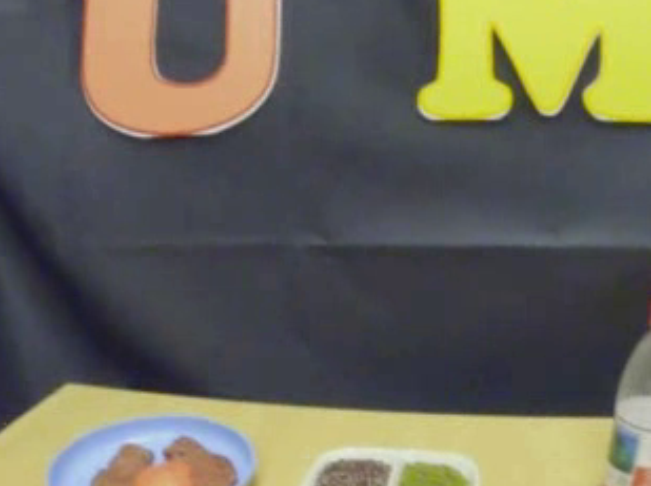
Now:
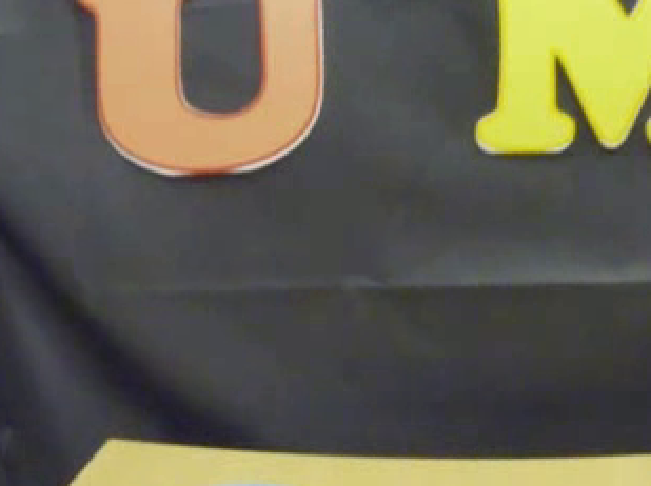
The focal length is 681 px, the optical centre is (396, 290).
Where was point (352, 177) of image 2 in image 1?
[303, 142]
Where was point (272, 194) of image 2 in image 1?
[230, 156]
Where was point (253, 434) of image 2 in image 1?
[202, 382]
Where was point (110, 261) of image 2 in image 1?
[83, 217]
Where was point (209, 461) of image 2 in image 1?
[153, 401]
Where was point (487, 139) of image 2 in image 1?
[428, 107]
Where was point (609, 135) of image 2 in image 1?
[546, 104]
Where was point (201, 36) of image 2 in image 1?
[174, 15]
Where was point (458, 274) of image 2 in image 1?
[398, 234]
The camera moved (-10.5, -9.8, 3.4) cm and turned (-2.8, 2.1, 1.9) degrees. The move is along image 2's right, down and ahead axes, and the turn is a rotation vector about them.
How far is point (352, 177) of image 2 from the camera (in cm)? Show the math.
In image 1: (303, 142)
Lens distortion: too large to triangulate
Depth ~ 77.4 cm
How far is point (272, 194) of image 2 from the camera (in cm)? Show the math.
In image 1: (230, 156)
Lens distortion: too large to triangulate
Depth ~ 77.9 cm
